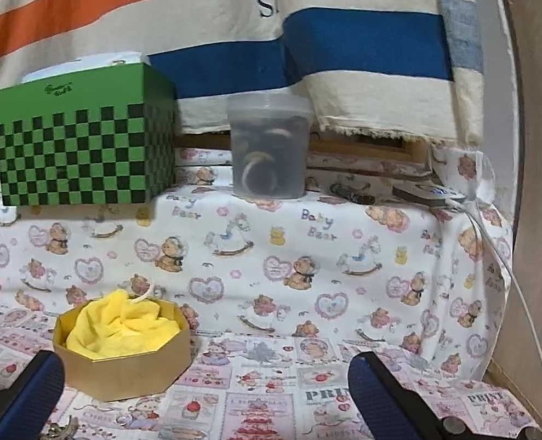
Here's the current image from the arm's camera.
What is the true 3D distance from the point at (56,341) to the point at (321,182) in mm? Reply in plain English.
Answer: 343 millimeters or so.
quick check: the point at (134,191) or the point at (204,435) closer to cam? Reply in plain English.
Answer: The point at (204,435) is nearer the lens.
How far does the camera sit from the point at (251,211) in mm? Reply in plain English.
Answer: Looks like 316 millimeters.
